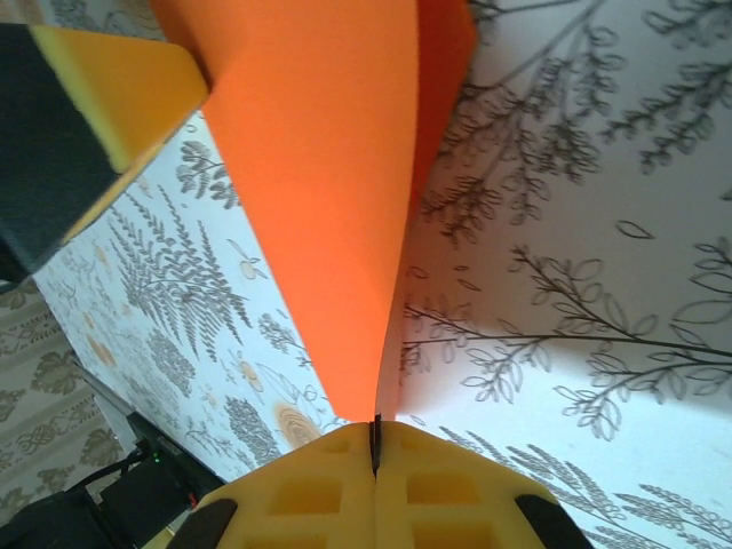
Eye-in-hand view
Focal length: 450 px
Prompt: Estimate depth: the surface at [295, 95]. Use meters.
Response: 0.110m

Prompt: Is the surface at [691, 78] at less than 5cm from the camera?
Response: no

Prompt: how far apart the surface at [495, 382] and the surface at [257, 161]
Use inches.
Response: 3.6in

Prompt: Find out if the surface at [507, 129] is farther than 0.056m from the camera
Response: yes

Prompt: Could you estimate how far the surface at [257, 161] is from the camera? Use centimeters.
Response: 13.2cm

